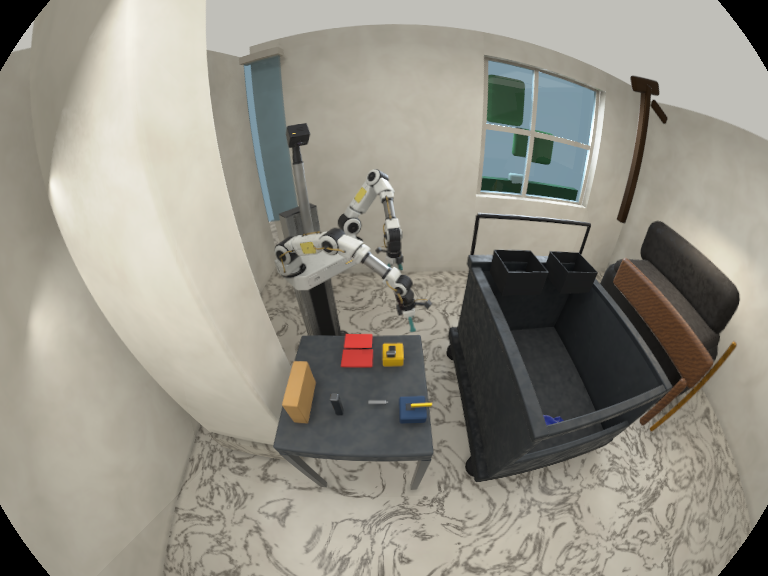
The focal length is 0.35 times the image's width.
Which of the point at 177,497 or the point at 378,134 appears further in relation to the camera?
the point at 378,134

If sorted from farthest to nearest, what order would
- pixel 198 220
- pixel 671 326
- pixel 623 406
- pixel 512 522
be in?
pixel 671 326, pixel 512 522, pixel 623 406, pixel 198 220

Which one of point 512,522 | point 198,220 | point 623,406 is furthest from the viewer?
point 512,522

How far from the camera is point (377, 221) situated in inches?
109.00

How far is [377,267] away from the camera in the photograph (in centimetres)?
96.9

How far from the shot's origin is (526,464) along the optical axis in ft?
3.439

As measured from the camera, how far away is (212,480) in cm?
123.2

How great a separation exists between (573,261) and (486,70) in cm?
194.5

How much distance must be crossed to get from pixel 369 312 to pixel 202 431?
189.6 cm

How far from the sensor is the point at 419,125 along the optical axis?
2146mm

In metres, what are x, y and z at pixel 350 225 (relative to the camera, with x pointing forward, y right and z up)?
(1.284, -0.166, 0.309)

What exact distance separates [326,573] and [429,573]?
0.577m

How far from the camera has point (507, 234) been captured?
2.823 metres

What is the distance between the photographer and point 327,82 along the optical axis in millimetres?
1879

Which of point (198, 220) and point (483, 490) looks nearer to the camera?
point (198, 220)

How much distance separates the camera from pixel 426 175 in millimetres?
2453

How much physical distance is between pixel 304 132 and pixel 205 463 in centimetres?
218.5

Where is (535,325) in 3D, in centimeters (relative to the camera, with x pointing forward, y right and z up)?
(199.6, 129.0, -31.9)

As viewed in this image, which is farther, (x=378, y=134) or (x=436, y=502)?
(x=378, y=134)

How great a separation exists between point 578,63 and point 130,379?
4569 millimetres

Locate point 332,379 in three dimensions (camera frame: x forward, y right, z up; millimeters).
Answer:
(1076, -220, -391)

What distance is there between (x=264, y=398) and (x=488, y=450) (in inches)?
48.07

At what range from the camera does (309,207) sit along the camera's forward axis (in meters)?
1.233
